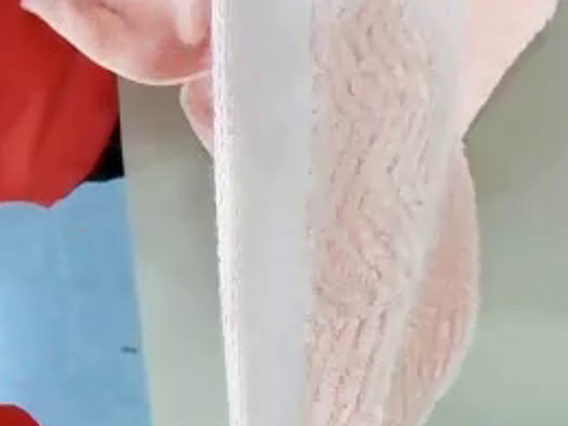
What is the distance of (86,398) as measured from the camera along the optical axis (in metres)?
1.924

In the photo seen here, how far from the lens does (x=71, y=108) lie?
1.989 ft

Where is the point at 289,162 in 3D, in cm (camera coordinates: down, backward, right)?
(-1.1, -17.0, 0.1)

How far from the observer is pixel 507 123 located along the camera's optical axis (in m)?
0.501

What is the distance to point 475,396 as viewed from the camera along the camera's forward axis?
0.547 m

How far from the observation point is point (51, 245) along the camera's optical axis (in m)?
1.857

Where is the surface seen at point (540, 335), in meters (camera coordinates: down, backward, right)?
(0.083, -0.518, 0.175)

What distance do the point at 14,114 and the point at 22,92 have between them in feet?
0.057

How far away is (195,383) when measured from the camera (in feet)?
2.134

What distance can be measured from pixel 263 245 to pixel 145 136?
475 mm

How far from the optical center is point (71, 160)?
25.67 inches

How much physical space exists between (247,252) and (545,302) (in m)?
0.401

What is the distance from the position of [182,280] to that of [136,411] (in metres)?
1.327

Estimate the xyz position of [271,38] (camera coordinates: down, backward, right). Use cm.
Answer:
(-3.7, -16.3, -0.3)

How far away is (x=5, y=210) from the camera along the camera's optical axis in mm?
1902

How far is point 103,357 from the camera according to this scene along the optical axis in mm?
1867
